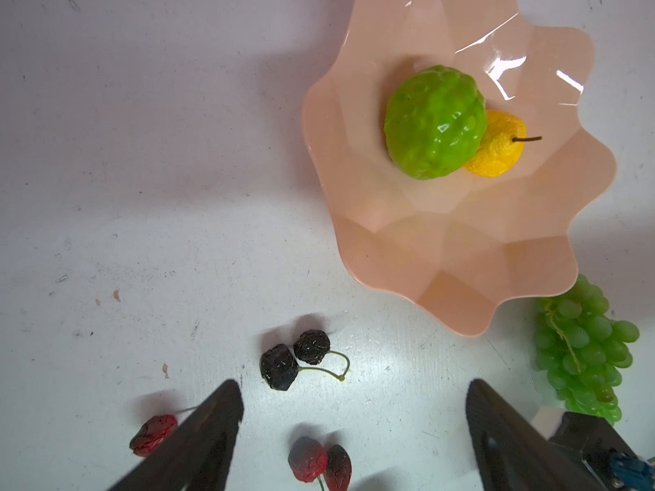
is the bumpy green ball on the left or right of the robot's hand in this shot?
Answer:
Right
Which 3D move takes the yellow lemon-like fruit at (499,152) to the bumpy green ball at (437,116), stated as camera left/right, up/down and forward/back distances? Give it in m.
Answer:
0.058 m to the left; 0.013 m up; 0.030 m back
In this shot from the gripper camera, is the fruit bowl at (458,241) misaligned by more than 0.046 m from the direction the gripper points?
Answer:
Yes
